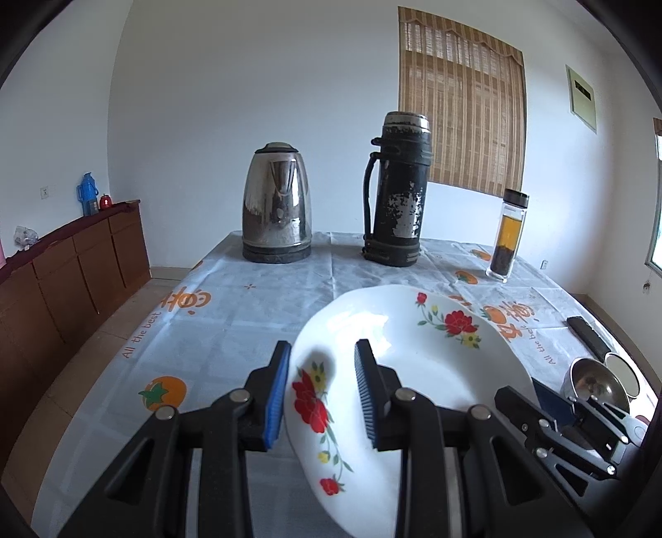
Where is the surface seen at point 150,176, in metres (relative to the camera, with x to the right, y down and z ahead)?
(-1.464, -0.906, 1.633)

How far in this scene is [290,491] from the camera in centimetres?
14.5

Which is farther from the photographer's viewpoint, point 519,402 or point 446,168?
point 446,168

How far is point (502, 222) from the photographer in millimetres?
462

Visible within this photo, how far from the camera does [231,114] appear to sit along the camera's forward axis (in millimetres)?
1431

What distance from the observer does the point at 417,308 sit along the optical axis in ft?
0.554

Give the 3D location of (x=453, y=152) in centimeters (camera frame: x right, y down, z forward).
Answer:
(97.4, -97.6, 152.6)

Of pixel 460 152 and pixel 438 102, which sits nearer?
pixel 438 102

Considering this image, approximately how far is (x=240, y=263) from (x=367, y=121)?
1494 millimetres

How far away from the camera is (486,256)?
2.100 ft

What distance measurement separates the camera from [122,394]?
19.3 centimetres

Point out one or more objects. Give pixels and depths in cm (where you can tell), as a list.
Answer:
- steel kettle (276,203): 47.9 cm
- black flask (397,190): 46.4 cm
- wooden sideboard (74,265)
- tea bottle (509,236): 46.0 cm

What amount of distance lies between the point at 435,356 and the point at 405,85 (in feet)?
6.381

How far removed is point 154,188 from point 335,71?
168.9cm

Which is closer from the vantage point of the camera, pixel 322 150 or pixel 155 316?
pixel 155 316

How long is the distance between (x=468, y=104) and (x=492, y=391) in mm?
2110

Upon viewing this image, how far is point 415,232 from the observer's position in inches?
19.81

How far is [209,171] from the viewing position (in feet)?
5.356
